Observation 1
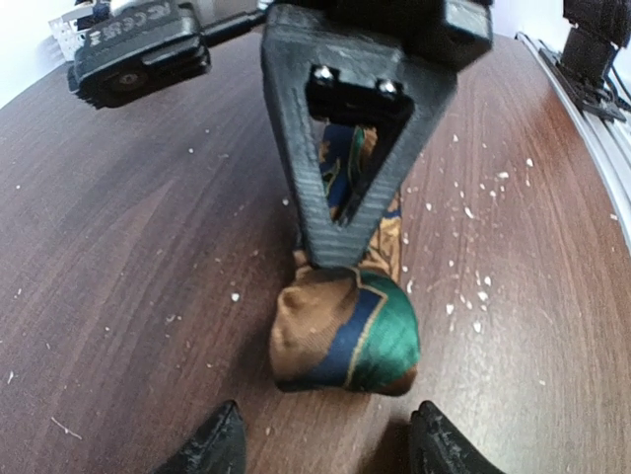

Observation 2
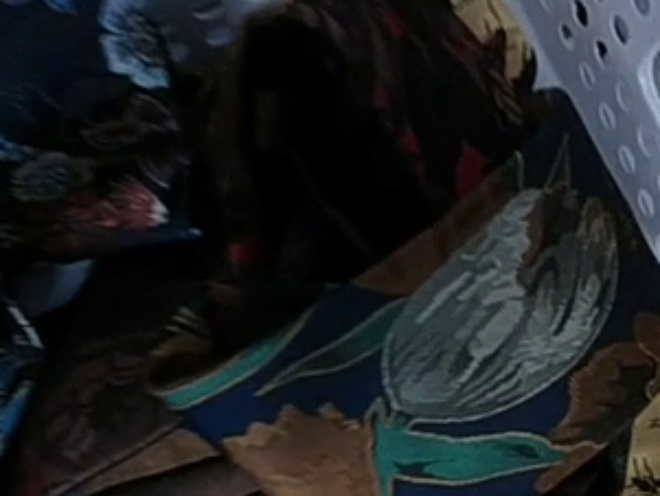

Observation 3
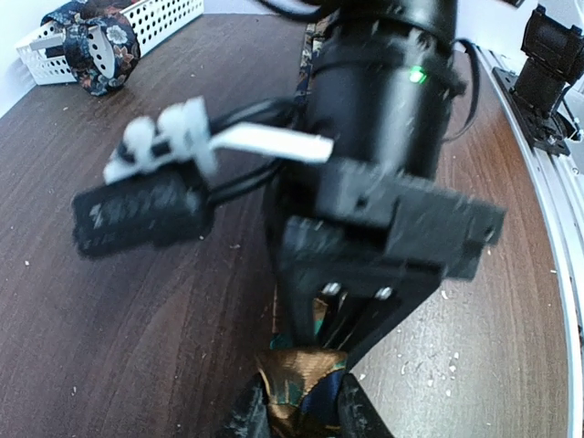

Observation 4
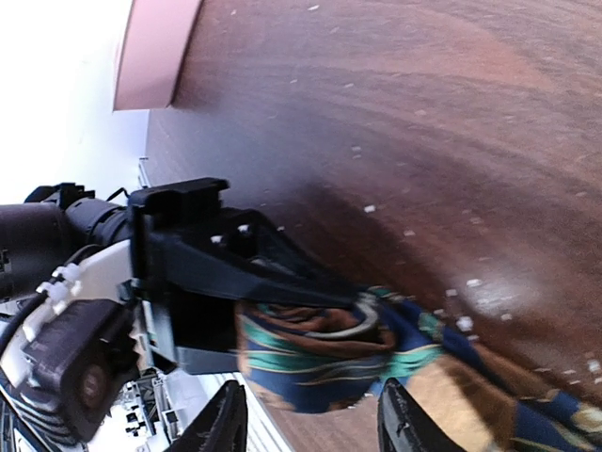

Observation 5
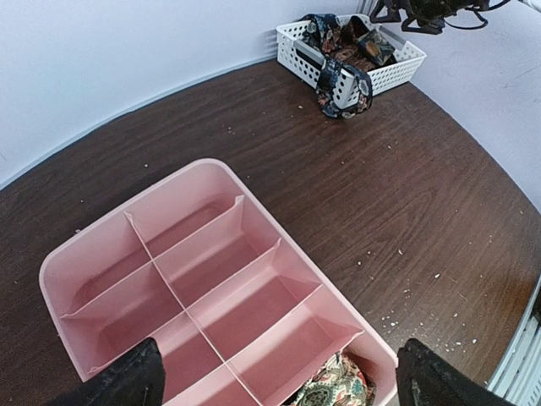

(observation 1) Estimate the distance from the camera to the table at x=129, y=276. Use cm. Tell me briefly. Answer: Estimated at 13 cm.
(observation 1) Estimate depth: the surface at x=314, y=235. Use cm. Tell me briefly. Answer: 11 cm.
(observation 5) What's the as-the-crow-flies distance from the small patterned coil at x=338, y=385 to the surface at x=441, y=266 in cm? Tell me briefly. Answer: Roughly 25 cm.
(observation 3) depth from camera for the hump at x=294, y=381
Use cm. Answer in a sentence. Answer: It's about 9 cm away.
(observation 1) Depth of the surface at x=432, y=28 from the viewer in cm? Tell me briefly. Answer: Close to 8 cm.
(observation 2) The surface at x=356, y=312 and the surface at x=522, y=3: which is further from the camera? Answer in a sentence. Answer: The surface at x=522, y=3, it's more distant.
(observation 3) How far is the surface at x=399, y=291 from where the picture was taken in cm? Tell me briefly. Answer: About 11 cm from the camera.
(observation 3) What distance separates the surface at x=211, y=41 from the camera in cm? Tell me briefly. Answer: 38 cm from the camera.
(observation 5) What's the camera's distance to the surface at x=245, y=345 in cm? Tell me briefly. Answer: 29 cm, roughly.
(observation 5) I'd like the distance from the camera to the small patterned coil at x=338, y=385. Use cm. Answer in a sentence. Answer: The small patterned coil at x=338, y=385 sits about 21 cm away.
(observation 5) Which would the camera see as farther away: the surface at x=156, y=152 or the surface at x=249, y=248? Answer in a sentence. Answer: The more distant is the surface at x=156, y=152.
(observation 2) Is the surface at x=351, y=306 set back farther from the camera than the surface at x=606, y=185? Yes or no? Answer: No
